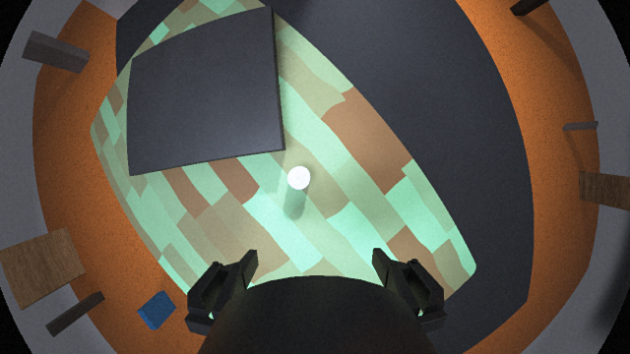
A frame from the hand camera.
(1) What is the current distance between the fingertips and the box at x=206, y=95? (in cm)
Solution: About 20.0 centimetres.
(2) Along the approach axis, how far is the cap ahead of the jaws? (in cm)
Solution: About 6.9 centimetres.
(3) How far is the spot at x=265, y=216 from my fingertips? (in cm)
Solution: About 10.3 centimetres.
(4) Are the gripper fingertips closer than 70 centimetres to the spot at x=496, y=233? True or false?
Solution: True.
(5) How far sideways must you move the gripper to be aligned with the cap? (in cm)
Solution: Left: 1.6 centimetres.
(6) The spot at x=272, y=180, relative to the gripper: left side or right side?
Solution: Left.
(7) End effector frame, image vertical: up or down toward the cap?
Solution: Up.
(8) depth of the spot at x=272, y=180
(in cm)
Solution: About 22.6 centimetres.
